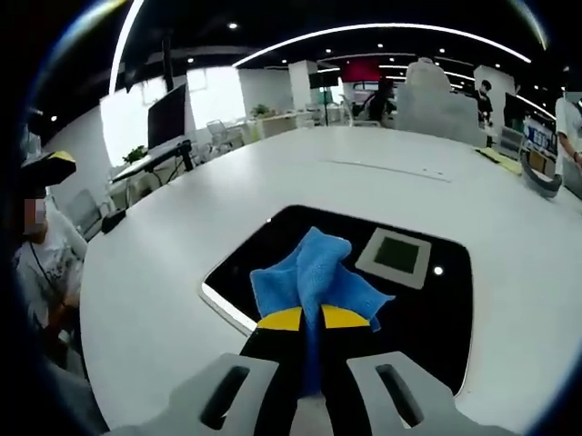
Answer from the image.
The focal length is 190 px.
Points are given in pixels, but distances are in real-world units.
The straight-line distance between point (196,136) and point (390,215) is 4979 mm.
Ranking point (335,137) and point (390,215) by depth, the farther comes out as point (335,137).
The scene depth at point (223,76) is 3701 mm.
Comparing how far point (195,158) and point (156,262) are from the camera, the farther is point (195,158).
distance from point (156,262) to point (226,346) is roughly 167 mm
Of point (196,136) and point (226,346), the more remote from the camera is point (196,136).
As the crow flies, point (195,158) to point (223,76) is 2493 mm.
